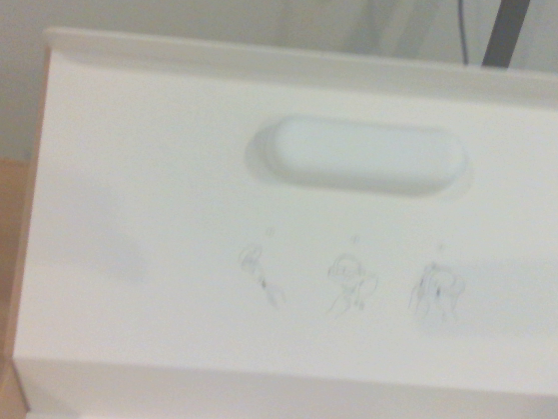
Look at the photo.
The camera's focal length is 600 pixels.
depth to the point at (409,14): 83.1 centimeters
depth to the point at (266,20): 83.7 centimeters
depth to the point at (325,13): 83.0 centimeters
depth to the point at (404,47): 86.2 centimeters
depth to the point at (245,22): 84.0 centimeters
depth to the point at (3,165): 60.0 centimeters
